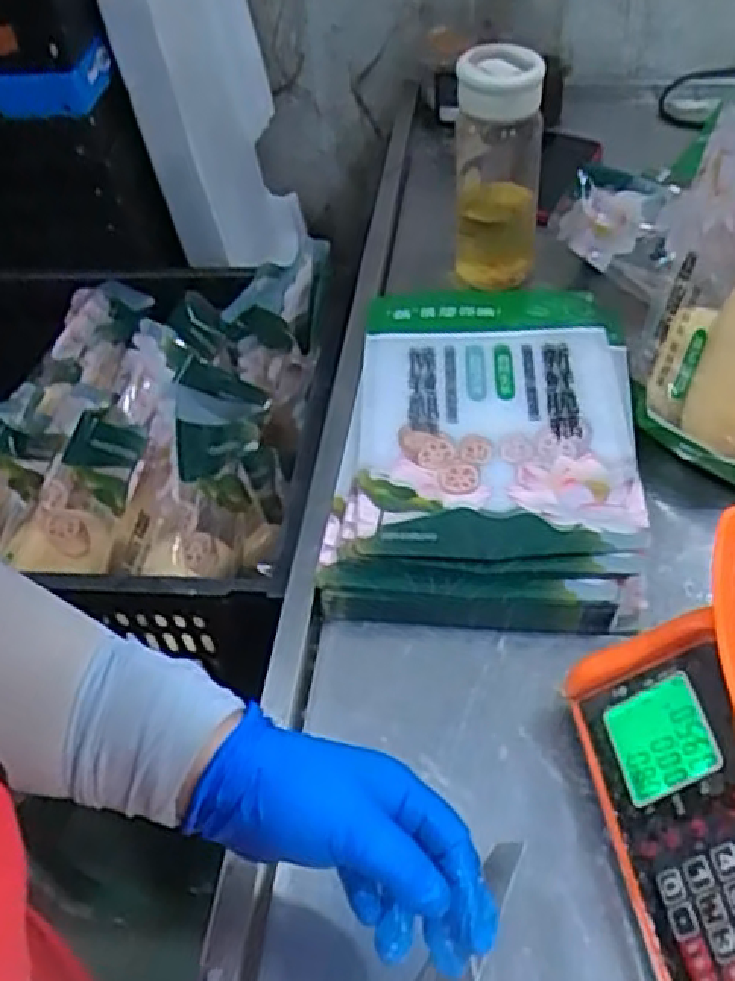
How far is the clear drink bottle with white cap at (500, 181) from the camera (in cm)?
82.6
